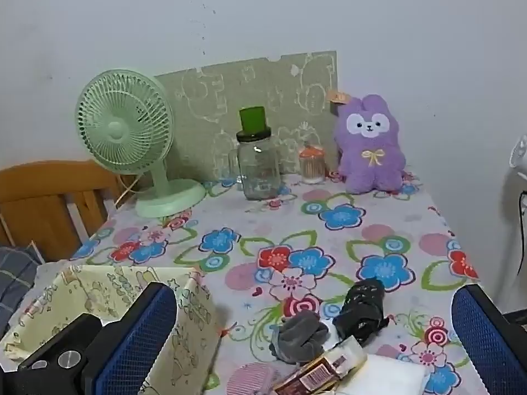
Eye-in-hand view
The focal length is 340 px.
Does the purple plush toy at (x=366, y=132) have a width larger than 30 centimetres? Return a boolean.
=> false
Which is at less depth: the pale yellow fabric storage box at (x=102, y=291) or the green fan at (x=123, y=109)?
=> I'd say the pale yellow fabric storage box.
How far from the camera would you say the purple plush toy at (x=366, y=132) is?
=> Looks like 0.681 metres.
